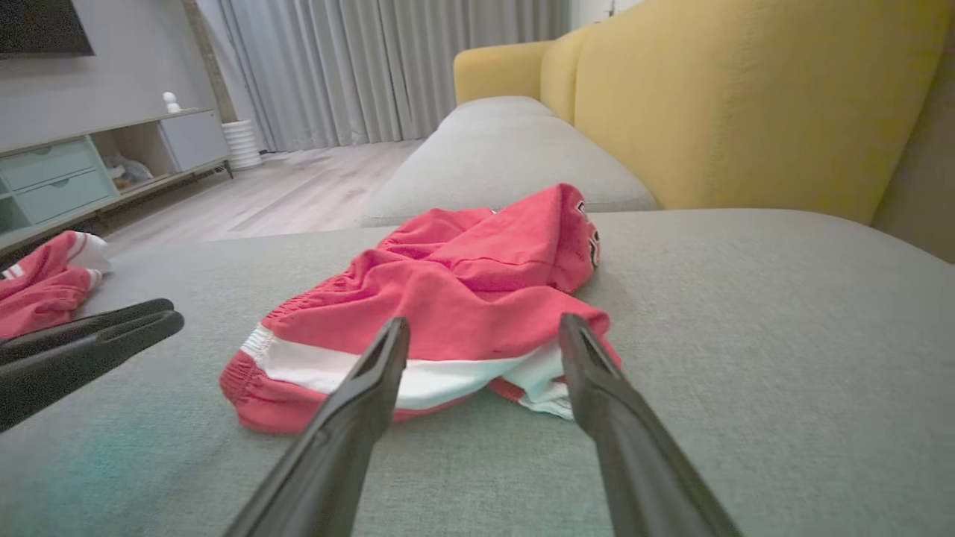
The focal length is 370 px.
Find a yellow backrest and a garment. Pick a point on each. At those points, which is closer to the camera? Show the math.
Yellow backrest: pixel (750, 98), depth ≈ 49.4 cm
Garment: pixel (475, 271), depth ≈ 22.9 cm
Depths: 22.9 < 49.4
Closer: garment
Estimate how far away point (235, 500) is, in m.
0.186
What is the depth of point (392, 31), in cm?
314.1
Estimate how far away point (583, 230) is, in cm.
26.8
